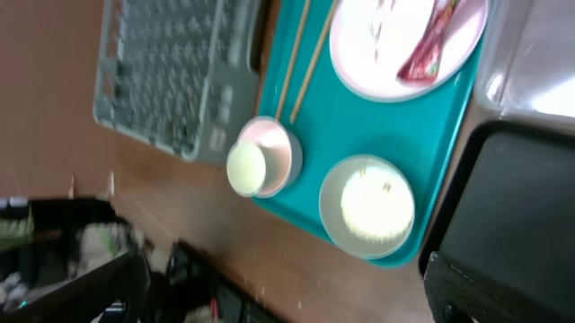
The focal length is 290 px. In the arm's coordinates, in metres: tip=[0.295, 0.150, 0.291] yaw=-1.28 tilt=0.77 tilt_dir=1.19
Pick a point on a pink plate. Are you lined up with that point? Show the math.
Pink plate: at (368, 76)
Spot straight below the gripper: (443, 196)
Offset right in the picture: about -0.088 m
Offset up in the picture: about 0.154 m
Picture right, in the arm's axes = (cos(yaw), sin(yaw)) = (cos(-1.28), sin(-1.28)) = (0.287, -0.958)
Picture up, in the arm's axes = (-sin(yaw), cos(yaw)) = (0.958, 0.287)
Move = offset right * picture right + offset up * picture up = -0.088 * (0.287, -0.958) + 0.154 * (0.958, 0.287) = (0.122, 0.129) m
Target = tip + move = (0.295, 0.150) + (0.122, 0.129) = (0.417, 0.279) m
Length of the move = sqrt(0.122^2 + 0.129^2) = 0.178 m
Lined up (within 0.02 m)? 0.178 >= 0.02, so no
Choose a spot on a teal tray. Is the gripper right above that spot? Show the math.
Teal tray: at (346, 126)
Spot straight below the gripper: (443, 196)
Offset right in the picture: about -0.124 m
Offset up in the picture: about 0.091 m
Picture right, in the arm's axes = (cos(yaw), sin(yaw)) = (cos(-1.28), sin(-1.28)) = (0.287, -0.958)
Picture up, in the arm's axes = (-sin(yaw), cos(yaw)) = (0.958, 0.287)
Move = offset right * picture right + offset up * picture up = -0.124 * (0.287, -0.958) + 0.091 * (0.958, 0.287) = (0.052, 0.145) m
Target = tip + move = (0.295, 0.150) + (0.052, 0.145) = (0.347, 0.295) m
Length of the move = sqrt(0.052^2 + 0.145^2) = 0.154 m
Lined up (within 0.02 m)? 0.154 >= 0.02, so no
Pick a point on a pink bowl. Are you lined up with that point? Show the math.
Pink bowl: at (264, 131)
Spot straight below the gripper: (443, 196)
Offset right in the picture: about -0.244 m
Offset up in the picture: about 0.089 m
Picture right, in the arm's axes = (cos(yaw), sin(yaw)) = (cos(-1.28), sin(-1.28)) = (0.287, -0.958)
Picture up, in the arm's axes = (-sin(yaw), cos(yaw)) = (0.958, 0.287)
Move = offset right * picture right + offset up * picture up = -0.244 * (0.287, -0.958) + 0.089 * (0.958, 0.287) = (0.015, 0.259) m
Target = tip + move = (0.295, 0.150) + (0.015, 0.259) = (0.310, 0.409) m
Length of the move = sqrt(0.015^2 + 0.259^2) = 0.259 m
Lined up (within 0.02 m)? 0.259 >= 0.02, so no
